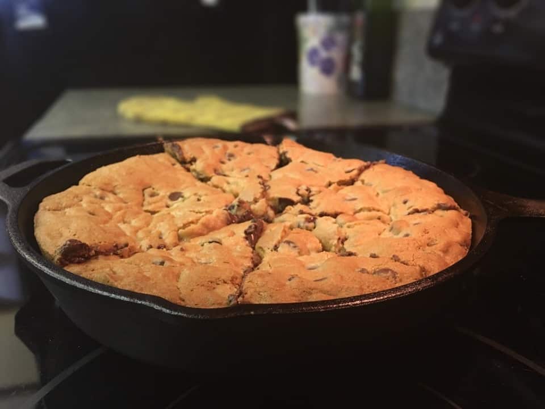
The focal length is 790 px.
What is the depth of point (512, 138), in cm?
92.6
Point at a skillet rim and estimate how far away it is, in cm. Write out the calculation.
Pixel: (238, 309)
Edges: (20, 255), (466, 268)
Apparent size = √((466 − 20)² + (268 − 255)²) = 446 px
Physical size ≈ 25.6 cm
Depth = focal length × physical size ÷ apparent size = 790 × 25.6 ÷ 446 = 45.3 cm
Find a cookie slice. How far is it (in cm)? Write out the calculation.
Pixel: (184, 268)
Edges: (66, 268), (255, 260)
Apparent size = √((255 − 66)² + (268 − 260)²) = 189 px
Physical size ≈ 12.4 cm
Depth = focal length × physical size ÷ apparent size = 790 × 12.4 ÷ 189 = 51.8 cm
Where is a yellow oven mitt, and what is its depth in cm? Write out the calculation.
Pixel: (195, 112)
Edges: (117, 108), (283, 112)
Apparent size = √((283 − 117)² + (112 − 108)²) = 166 px
Physical size ≈ 22.1 cm
Depth = focal length × physical size ÷ apparent size = 790 × 22.1 ÷ 166 = 105.2 cm
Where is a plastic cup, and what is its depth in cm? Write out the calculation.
Pixel: (322, 52)
Edges: (322, 93), (323, 13)
Apparent size = √((323 − 322)² + (93 − 13)²) = 80 px
Physical size ≈ 12.7 cm
Depth = focal length × physical size ÷ apparent size = 790 × 12.7 ÷ 80 = 125.4 cm
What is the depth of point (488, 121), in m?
0.975
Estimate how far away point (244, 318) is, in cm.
43.5
